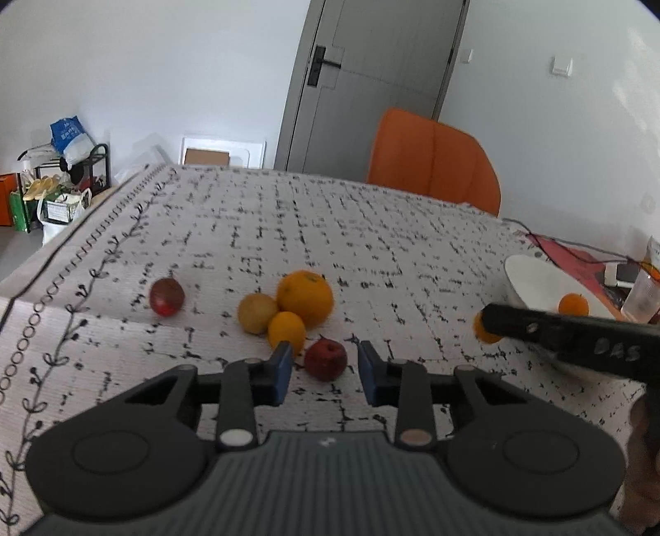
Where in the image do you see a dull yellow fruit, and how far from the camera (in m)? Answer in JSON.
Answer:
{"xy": [257, 312], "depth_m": 0.182}

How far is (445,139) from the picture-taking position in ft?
2.62

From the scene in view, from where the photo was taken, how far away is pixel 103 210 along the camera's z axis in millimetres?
267

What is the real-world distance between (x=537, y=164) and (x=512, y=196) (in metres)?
0.18

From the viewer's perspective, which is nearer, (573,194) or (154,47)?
(573,194)

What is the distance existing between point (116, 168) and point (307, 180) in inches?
62.80

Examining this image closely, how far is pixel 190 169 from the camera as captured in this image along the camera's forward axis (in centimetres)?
41.5

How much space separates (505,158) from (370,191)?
1012 millimetres

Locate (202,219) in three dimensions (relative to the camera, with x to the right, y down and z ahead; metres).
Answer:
(-0.127, -0.057, 0.292)

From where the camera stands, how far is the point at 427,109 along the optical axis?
61.43 inches

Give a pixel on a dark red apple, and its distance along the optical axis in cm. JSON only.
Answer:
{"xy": [326, 359], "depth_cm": 16.5}

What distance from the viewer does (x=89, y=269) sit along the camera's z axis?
19.0 cm

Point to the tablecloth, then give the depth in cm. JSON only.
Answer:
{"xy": [371, 248], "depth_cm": 31.4}

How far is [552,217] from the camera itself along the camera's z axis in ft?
2.88

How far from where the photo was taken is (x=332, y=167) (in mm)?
1683

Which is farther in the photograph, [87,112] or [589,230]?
[87,112]

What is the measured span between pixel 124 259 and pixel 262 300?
0.13 m

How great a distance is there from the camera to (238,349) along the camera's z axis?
17.6 centimetres

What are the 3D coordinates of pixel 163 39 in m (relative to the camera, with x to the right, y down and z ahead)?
(-0.847, -1.223, 1.060)

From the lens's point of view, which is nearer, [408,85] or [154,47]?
[154,47]
